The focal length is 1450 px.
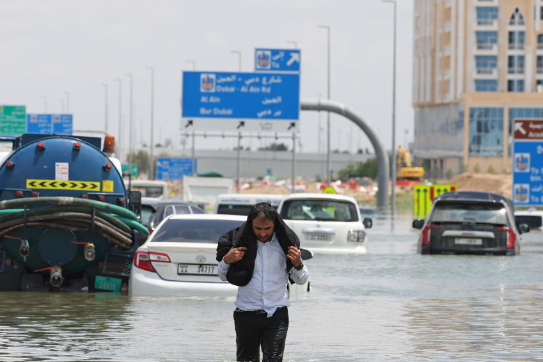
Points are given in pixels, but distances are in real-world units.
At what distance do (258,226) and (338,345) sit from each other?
3.83 m

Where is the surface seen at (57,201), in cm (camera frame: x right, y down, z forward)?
(-271, 26, 1831)

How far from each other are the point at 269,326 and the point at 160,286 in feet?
23.3

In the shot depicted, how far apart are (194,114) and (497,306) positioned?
138 feet

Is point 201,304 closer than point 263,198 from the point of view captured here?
Yes

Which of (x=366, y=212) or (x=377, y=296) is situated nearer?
(x=377, y=296)

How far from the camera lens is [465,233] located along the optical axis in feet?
98.9

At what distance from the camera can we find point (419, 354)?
13319mm

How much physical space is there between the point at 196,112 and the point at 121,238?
42.4 meters

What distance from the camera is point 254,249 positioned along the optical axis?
35.0ft

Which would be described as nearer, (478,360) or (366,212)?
(478,360)

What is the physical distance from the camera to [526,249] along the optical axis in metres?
38.7

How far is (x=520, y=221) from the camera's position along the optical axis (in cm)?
5211

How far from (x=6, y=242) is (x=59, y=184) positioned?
1019 mm

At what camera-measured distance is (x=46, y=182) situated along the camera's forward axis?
61.8ft

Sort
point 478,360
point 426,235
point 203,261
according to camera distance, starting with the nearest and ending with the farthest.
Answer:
point 478,360, point 203,261, point 426,235

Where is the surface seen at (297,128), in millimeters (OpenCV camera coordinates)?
(1103, -2220, 60800)

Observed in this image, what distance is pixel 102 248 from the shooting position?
62.5 ft

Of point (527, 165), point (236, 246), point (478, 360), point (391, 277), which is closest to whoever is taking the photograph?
point (236, 246)

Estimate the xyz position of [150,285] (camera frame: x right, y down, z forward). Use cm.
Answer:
(-149, 129, 1782)

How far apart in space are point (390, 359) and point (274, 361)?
216cm

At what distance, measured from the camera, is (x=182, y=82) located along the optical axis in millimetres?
60946

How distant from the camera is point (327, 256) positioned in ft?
99.0
